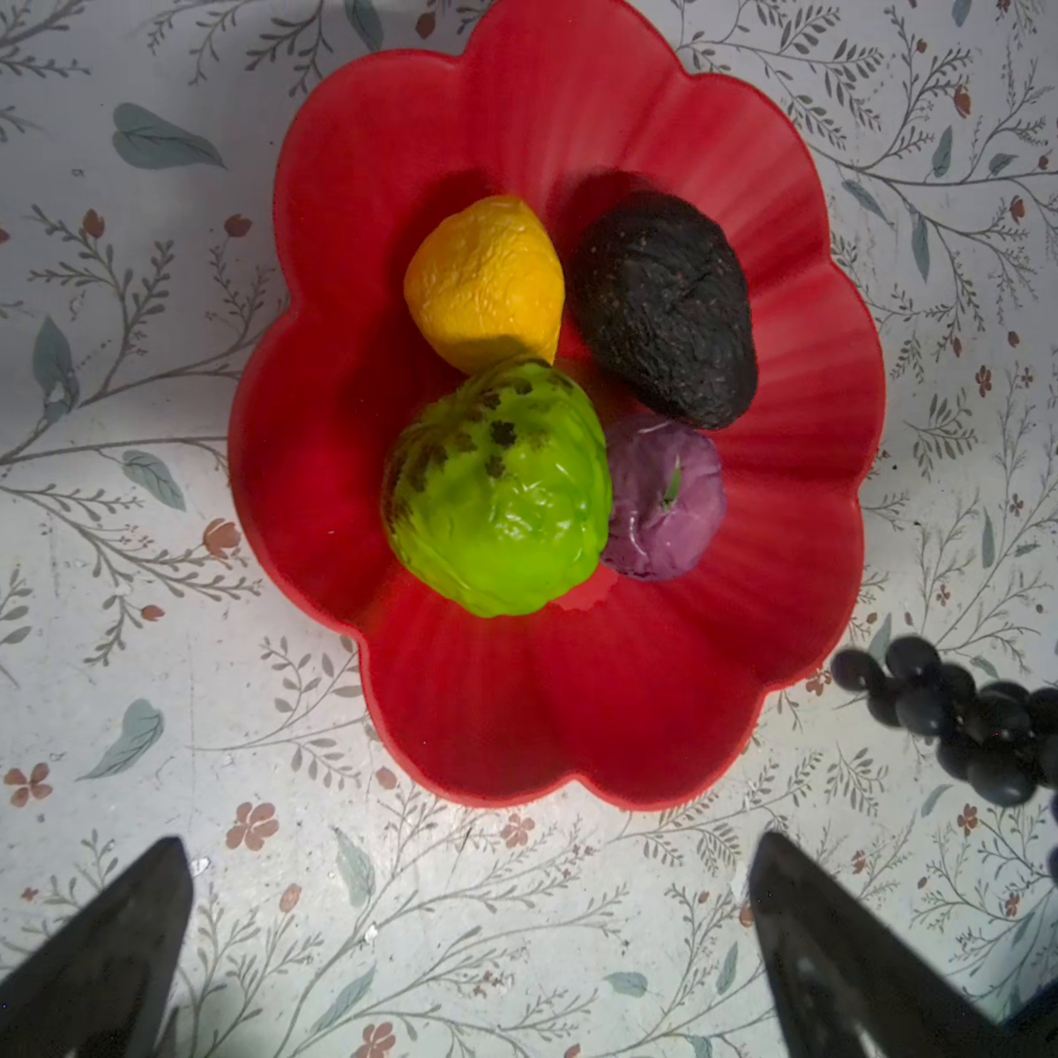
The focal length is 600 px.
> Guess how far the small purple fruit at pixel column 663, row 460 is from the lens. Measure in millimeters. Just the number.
203
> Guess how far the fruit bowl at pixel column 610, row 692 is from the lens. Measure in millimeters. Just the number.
233
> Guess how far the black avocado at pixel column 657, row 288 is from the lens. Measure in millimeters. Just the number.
203
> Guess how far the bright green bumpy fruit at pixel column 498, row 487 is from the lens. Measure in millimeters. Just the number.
162
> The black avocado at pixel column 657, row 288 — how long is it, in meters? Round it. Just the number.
0.09
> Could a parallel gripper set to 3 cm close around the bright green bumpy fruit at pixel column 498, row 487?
no
